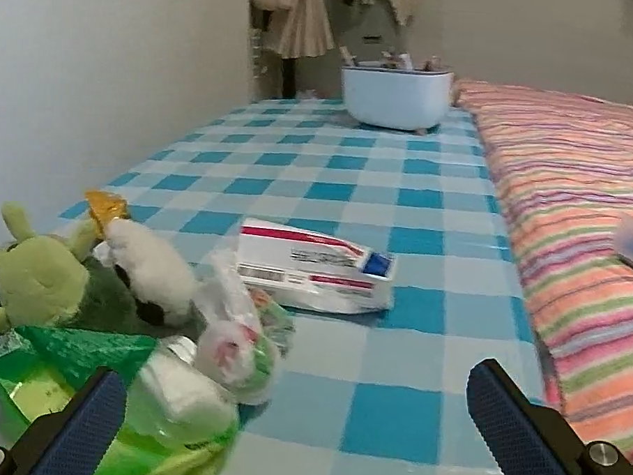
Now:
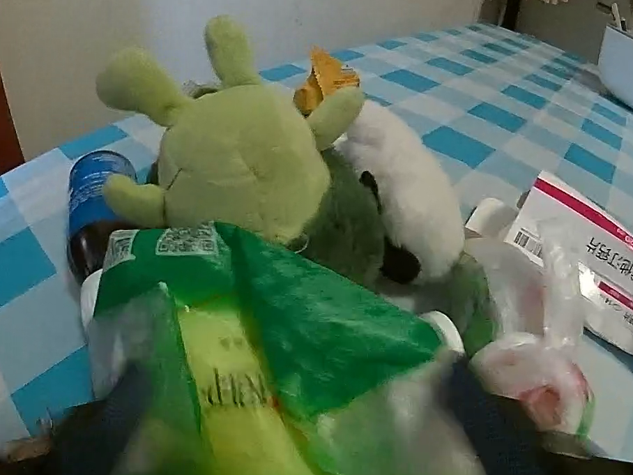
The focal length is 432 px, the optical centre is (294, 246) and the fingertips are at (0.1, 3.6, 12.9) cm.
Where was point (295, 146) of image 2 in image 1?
[62, 263]
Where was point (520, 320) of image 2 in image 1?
[216, 316]
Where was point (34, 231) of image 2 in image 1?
out of view
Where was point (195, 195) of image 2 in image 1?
[19, 305]
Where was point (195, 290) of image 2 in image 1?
[19, 370]
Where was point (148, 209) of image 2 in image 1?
[0, 321]
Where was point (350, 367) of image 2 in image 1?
[119, 373]
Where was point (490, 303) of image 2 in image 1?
[201, 315]
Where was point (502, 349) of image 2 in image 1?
[203, 334]
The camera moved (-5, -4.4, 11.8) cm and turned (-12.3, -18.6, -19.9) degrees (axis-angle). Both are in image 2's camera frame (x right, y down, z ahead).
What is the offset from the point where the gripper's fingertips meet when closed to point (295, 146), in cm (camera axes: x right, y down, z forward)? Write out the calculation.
In image 1: (62, 263)
Lens distortion: too large to triangulate
Estimated depth ≈ 14.1 cm
Right of the camera = (x - centre x) × depth / focal length = (295 - 294) × 14.1 / 432 = 0.0 cm
Down from the camera = (y - centre y) × depth / focal length = (146 - 246) × 14.1 / 432 = -3.3 cm
Offset = (right, down, depth) - fingertips = (0.0, -3.3, 14.1) - (0.1, 3.6, 12.9) = (-0.1, -6.9, 1.2) cm
Between the fingers? no
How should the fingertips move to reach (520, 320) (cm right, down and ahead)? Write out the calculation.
In image 1: (216, 316)
Lens distortion: too large to triangulate
Estimated depth ≈ 14.0 cm
Right of the camera ≈ 8.2 cm
Down from the camera ≈ 2.7 cm
Offset = (right, down, depth) - fingertips = (8.2, 2.7, 14.0) - (0.1, 3.6, 12.9) = (8.1, -0.9, 1.1) cm
Between the fingers? no
